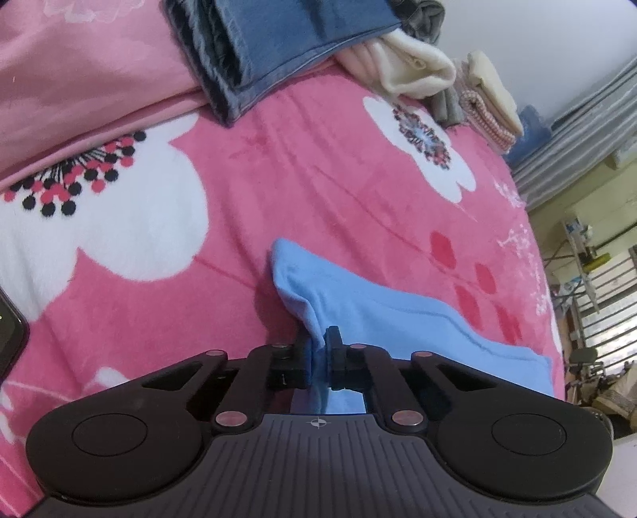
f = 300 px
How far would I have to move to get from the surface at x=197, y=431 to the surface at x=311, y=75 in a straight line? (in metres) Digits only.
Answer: 0.369
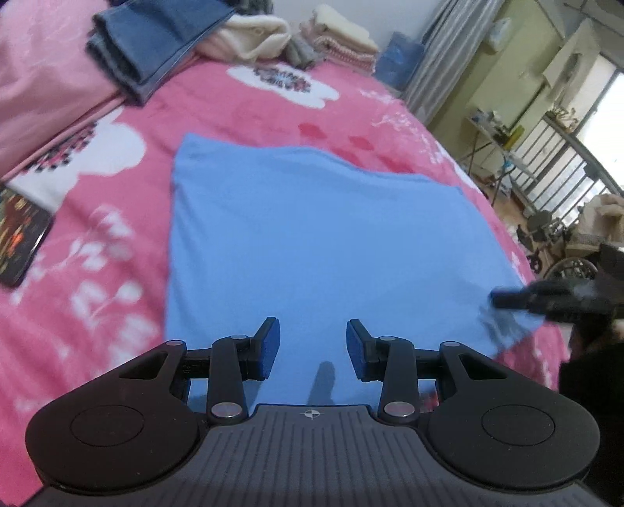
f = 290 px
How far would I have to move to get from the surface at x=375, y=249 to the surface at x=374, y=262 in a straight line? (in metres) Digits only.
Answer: 0.018
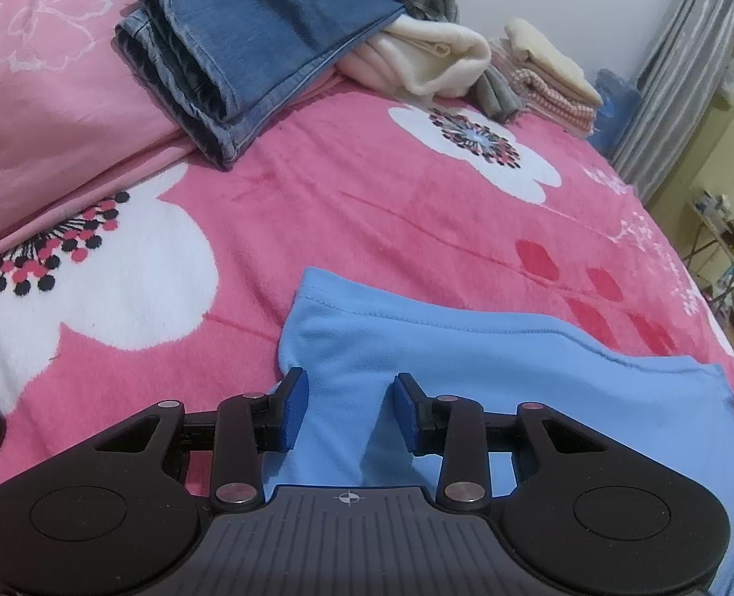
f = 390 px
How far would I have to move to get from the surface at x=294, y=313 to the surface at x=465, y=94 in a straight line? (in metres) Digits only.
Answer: 0.512
